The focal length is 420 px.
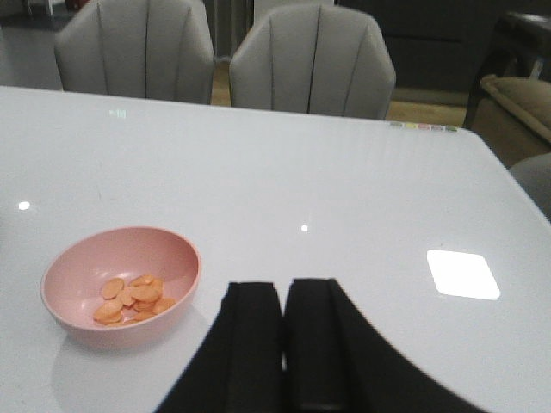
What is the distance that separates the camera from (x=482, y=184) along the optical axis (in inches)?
27.16

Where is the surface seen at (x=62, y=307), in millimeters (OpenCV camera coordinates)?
(-184, 97, 374)

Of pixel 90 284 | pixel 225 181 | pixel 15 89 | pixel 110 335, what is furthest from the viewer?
pixel 15 89

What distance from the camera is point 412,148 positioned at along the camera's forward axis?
2.590 feet

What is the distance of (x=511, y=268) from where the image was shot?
0.516 meters

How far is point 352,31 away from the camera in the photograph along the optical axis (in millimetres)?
1249

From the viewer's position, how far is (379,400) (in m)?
0.065

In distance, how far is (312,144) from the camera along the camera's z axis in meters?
0.781

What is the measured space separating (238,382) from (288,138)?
0.738m

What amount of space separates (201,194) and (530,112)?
1.185 meters

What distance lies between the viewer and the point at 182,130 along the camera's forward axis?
2.616ft

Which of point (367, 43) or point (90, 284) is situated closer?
point (90, 284)

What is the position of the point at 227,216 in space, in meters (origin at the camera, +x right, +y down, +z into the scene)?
(-0.061, 0.027, 0.566)

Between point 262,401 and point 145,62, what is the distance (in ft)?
4.738

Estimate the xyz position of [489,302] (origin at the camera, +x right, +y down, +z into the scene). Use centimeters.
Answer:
(23.5, 11.5, 46.4)

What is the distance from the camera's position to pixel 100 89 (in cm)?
135.9

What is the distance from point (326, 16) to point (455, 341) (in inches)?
43.05

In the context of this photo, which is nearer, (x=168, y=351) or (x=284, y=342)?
(x=284, y=342)

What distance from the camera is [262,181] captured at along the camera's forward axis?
2.140 ft

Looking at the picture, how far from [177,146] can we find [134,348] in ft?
1.378

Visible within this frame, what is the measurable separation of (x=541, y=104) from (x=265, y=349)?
1.529 meters

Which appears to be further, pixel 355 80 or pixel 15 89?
pixel 355 80

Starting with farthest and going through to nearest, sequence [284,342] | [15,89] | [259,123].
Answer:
[15,89], [259,123], [284,342]
